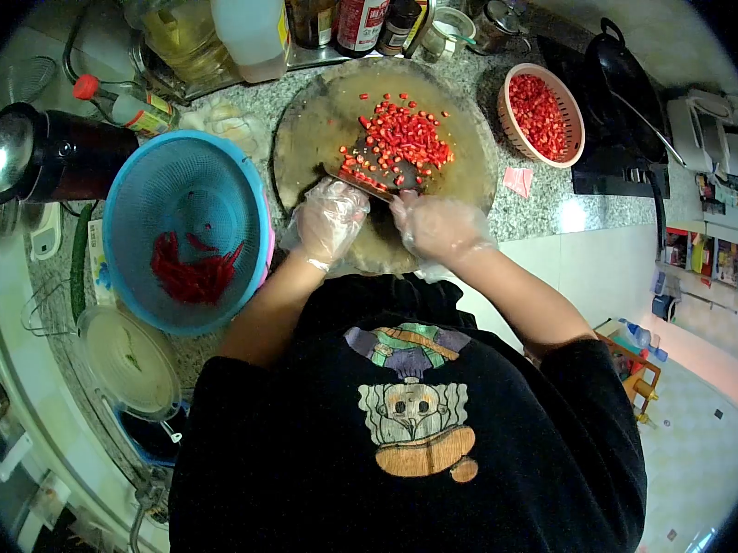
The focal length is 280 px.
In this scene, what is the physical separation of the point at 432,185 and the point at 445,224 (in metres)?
0.130

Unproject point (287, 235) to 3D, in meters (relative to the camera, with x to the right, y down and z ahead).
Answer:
(-0.113, -0.057, 0.380)

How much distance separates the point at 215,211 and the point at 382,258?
27.3 cm

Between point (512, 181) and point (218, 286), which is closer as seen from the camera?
point (218, 286)

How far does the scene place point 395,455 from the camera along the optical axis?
15.7 centimetres

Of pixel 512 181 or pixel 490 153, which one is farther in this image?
pixel 512 181

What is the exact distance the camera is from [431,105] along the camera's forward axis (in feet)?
1.266

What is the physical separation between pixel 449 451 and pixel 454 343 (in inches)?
3.68

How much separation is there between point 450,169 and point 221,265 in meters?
0.395

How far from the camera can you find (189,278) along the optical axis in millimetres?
401

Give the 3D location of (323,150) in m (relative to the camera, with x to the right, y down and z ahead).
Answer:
(-0.065, -0.185, 0.382)

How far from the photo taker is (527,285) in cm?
29.9

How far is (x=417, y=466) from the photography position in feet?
0.491

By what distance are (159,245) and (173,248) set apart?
0.030m

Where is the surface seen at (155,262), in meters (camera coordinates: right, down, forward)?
(-0.362, -0.026, 0.382)

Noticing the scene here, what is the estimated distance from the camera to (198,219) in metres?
0.384

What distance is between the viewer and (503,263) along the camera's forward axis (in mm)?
303

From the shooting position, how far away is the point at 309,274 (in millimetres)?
370

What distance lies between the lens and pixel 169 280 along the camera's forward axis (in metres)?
0.393

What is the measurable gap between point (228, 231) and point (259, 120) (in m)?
0.190
